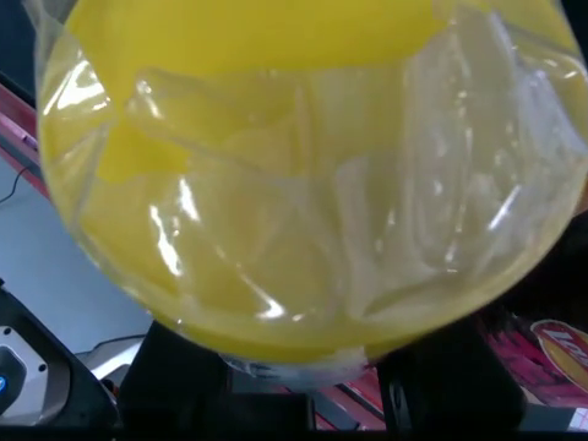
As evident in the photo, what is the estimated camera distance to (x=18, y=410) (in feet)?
1.234

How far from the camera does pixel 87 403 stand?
393 millimetres

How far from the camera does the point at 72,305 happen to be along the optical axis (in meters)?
1.171

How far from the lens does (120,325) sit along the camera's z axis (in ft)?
3.781

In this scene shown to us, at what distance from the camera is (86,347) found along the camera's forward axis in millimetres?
1126

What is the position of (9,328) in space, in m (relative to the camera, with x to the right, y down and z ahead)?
(-0.309, 0.118, 0.409)

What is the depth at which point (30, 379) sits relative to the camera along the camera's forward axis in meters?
0.391

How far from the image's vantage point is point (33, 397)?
0.383m

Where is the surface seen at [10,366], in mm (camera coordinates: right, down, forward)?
(-298, 154, 396)

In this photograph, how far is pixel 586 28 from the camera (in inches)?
13.01

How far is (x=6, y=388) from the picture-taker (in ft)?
1.272
